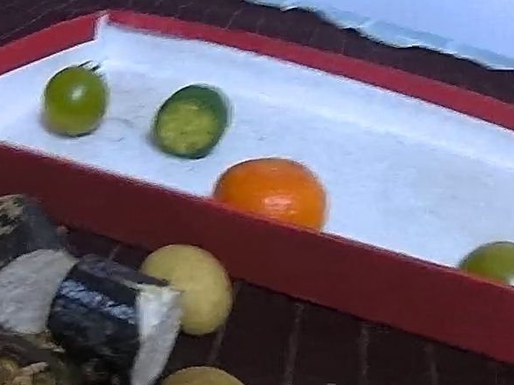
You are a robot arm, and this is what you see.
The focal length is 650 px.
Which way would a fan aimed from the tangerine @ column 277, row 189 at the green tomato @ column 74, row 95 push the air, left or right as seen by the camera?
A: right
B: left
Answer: B
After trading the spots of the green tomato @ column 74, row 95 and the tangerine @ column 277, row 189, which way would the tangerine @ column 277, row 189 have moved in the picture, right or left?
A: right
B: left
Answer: B
